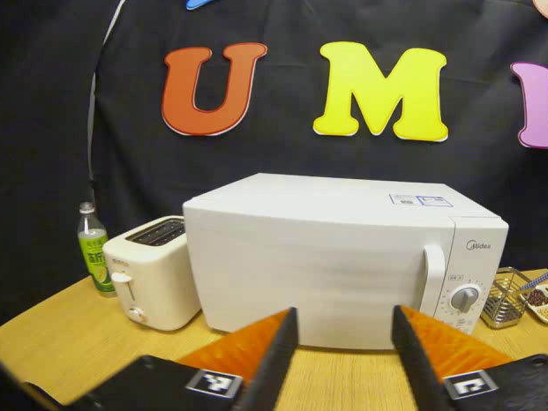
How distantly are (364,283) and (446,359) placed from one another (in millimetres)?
241

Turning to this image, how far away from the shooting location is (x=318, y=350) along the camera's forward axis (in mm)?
371

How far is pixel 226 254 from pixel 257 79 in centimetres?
55.4

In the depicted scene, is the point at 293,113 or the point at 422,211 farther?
the point at 293,113

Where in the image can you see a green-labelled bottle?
(93, 249)

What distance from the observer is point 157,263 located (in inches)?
14.82

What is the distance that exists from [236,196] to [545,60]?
954 mm

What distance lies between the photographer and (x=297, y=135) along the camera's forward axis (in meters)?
0.69

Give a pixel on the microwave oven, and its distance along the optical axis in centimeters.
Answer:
(334,261), 31.0 centimeters

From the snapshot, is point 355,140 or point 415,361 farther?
point 355,140

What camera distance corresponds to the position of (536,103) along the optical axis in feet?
1.54

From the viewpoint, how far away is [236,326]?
0.39m

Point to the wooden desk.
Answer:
(338, 402)

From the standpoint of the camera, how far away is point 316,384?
297mm

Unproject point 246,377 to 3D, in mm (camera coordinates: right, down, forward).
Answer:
(-15, 69, 83)

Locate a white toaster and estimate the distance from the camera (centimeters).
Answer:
[151,271], 37.1 centimeters

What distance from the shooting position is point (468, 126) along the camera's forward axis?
0.57 m

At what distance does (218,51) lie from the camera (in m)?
0.69

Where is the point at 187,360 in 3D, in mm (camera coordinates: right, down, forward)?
(-39, 68, 93)

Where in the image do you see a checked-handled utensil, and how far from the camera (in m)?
[541, 278], 0.276 m

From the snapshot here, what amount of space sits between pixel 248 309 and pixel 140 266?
0.17m

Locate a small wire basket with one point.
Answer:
(504, 298)

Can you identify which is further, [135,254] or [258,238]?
[135,254]
